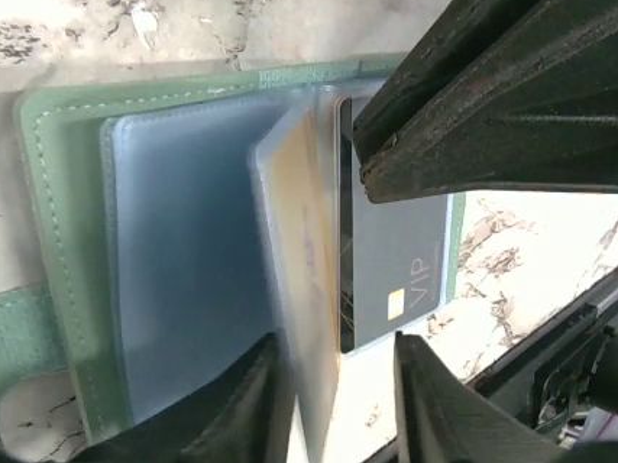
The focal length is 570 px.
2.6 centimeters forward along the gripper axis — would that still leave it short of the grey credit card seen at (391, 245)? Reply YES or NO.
YES
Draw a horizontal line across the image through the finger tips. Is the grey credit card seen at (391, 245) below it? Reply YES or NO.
NO
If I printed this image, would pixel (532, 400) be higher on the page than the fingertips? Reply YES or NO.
NO
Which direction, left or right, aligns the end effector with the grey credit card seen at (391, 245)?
right
